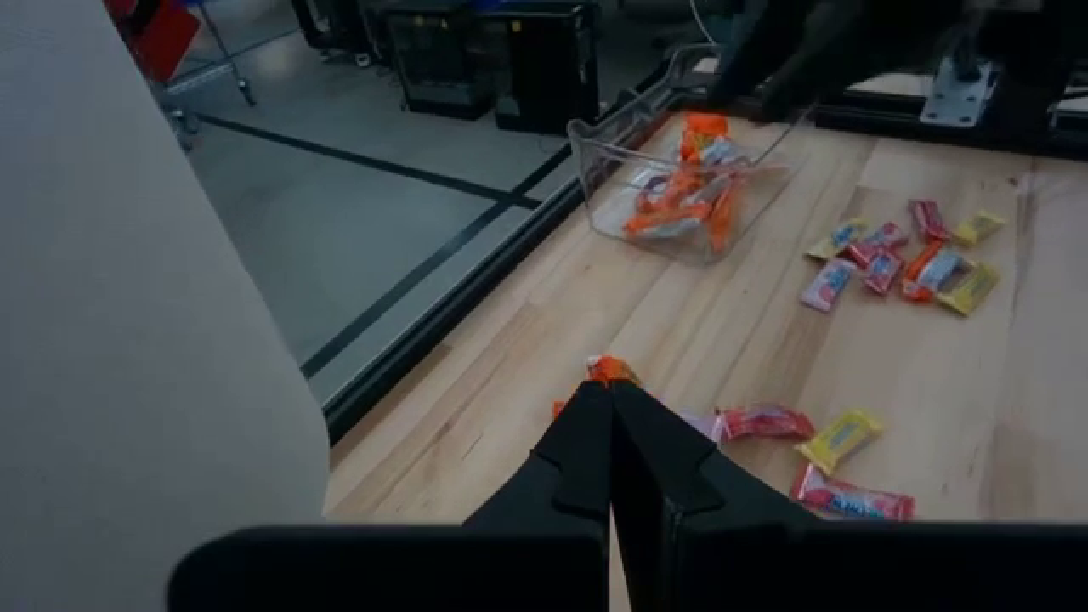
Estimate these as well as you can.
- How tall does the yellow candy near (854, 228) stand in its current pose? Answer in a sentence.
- I'd say 1.6 centimetres.
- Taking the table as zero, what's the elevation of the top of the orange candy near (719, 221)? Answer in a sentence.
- Its top is 3.4 centimetres up.
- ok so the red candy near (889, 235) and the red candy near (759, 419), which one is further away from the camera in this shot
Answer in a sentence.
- That would be the red candy near (889, 235).
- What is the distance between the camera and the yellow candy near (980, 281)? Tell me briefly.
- Close to 43.2 centimetres.
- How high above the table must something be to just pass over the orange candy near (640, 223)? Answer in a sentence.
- Its top is 3.3 centimetres up.
